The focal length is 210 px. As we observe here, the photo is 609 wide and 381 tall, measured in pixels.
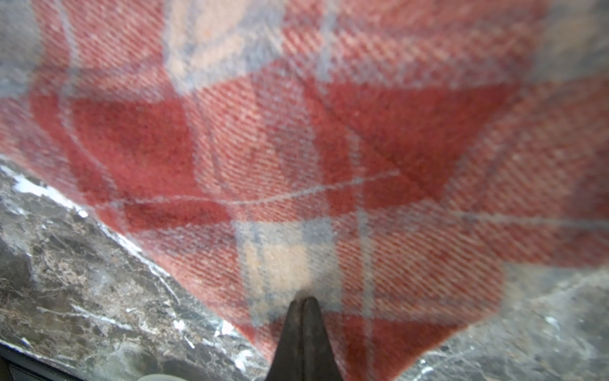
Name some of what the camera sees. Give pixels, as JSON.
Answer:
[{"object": "plaid skirt", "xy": [297, 148]}]

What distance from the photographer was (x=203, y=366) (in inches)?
5.45

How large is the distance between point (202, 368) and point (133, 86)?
0.517 ft

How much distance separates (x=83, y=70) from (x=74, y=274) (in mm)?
131

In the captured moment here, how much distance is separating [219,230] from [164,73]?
53 mm

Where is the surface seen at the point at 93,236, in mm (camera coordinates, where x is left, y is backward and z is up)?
(121, -122, -25)

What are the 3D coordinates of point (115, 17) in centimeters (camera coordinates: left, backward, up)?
(5.7, -6.4, 4.8)

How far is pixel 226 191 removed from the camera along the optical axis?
7.6 centimetres

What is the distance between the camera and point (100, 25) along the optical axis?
6.6 cm

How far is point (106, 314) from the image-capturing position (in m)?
0.14

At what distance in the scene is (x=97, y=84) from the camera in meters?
0.07

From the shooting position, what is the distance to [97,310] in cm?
14.3

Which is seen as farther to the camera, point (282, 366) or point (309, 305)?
point (309, 305)

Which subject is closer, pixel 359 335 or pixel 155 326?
pixel 359 335

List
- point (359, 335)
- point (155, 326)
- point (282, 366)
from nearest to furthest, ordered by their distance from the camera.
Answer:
1. point (282, 366)
2. point (359, 335)
3. point (155, 326)

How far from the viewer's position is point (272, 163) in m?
0.07

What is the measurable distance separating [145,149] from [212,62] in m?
0.04

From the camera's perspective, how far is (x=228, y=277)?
0.287 feet
